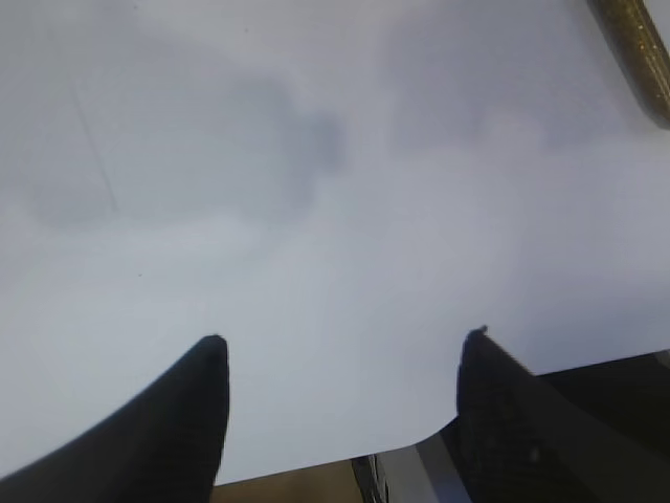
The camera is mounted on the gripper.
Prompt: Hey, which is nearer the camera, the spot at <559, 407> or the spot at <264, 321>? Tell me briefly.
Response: The spot at <559, 407> is closer to the camera.

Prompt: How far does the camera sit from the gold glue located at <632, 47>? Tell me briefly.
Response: Depth: 0.201 m.

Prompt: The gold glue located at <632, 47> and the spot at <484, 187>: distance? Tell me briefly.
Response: Around 0.076 m.

